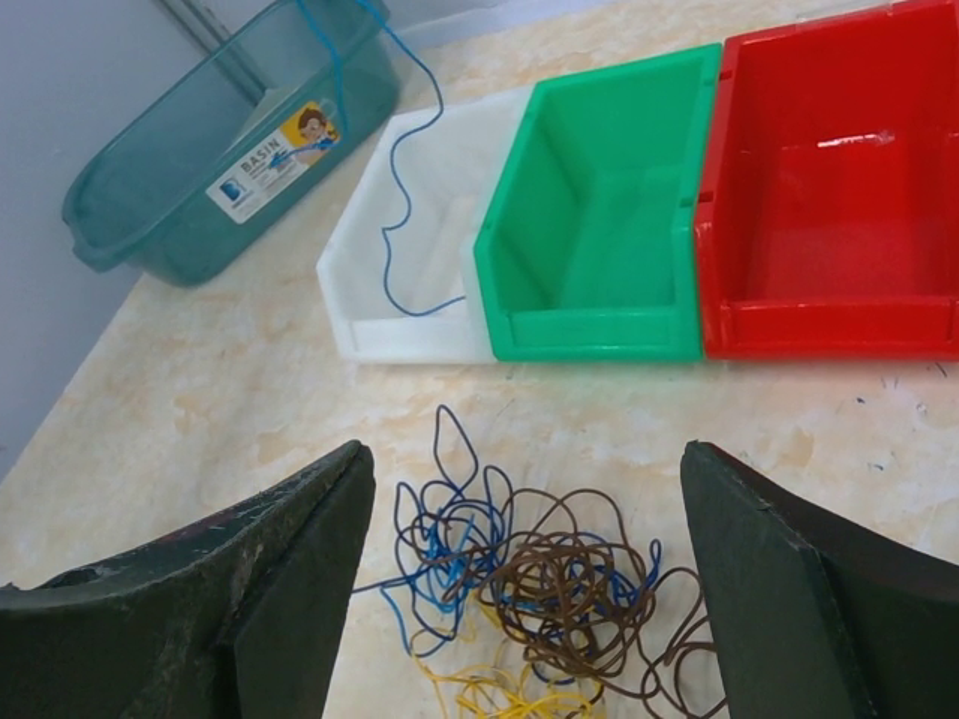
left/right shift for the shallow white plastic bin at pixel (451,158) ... left 0.066 m
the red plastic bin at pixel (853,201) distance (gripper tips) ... 0.302 m
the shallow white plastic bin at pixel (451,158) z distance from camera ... 0.482 m
